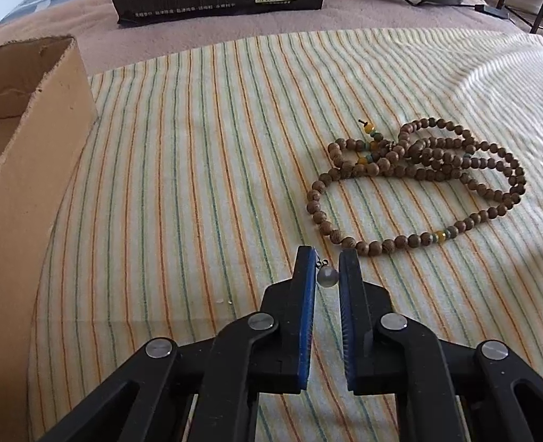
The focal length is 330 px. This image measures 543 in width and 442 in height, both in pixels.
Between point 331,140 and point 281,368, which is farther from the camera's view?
point 331,140

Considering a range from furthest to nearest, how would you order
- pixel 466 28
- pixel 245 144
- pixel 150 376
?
pixel 466 28 → pixel 245 144 → pixel 150 376

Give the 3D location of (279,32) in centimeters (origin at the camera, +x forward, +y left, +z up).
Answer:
(26.9, -0.2, 17.2)

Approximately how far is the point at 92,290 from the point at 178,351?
0.283 ft

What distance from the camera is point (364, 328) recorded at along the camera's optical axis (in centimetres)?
8.0

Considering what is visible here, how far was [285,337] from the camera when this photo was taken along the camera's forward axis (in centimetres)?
8.0

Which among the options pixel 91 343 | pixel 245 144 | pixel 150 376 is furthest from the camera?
pixel 245 144

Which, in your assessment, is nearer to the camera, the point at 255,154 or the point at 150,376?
the point at 150,376

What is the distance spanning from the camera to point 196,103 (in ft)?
0.671

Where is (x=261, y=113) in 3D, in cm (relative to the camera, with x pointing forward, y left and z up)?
(20.1, 0.8, 6.7)

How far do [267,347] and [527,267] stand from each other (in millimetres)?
153

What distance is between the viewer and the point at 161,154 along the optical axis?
0.595 ft

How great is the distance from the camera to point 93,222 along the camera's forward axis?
0.513 ft

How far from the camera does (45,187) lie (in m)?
0.140

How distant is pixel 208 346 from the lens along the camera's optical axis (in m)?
0.082

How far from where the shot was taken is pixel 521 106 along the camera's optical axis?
0.704 ft

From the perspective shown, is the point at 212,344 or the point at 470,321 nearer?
the point at 212,344

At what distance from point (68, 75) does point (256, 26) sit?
0.195 metres

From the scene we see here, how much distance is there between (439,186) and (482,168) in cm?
3.0

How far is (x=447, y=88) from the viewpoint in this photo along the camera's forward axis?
0.216 meters

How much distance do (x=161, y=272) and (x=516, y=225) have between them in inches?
7.60

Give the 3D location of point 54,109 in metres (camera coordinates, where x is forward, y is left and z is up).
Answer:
(0.139, 0.118, 0.052)

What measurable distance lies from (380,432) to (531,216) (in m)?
0.155
